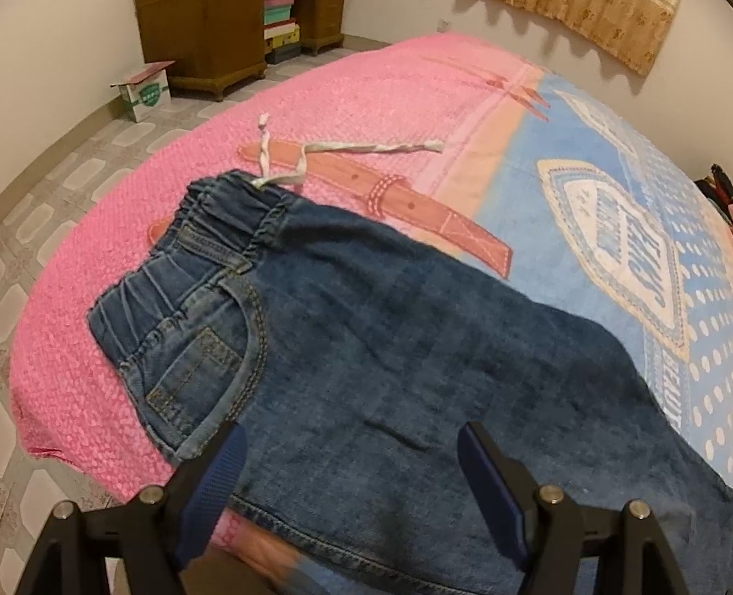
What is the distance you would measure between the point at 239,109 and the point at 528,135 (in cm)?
43.2

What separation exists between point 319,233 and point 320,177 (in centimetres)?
9.5

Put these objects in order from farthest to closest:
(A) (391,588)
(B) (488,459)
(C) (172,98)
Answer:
(C) (172,98)
(A) (391,588)
(B) (488,459)

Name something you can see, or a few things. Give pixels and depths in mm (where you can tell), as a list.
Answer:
- white drawstring [265,155]: 287 mm
- wooden cabinet [217,18]
- elastic waistband [207,260]: 198 mm
- small cardboard box [142,92]: 1069 mm

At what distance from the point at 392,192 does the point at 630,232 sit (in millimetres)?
418

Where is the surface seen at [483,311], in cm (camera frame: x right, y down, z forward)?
(7.7, 0.8, 21.3)

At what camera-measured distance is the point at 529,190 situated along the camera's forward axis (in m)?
0.374

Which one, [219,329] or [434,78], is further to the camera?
[434,78]

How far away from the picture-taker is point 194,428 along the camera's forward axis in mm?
159

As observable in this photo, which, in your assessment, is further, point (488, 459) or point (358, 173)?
point (358, 173)

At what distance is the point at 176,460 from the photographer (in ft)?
0.484

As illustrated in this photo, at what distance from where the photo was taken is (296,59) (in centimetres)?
166.0

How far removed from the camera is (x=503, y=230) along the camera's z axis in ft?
1.043

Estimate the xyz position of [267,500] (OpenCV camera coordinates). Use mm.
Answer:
(-54, 110, 154)

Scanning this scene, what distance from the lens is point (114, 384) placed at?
0.602ft

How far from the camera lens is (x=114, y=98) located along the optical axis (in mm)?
1098

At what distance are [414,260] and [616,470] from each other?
249 mm

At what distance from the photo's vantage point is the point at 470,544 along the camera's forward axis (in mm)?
158
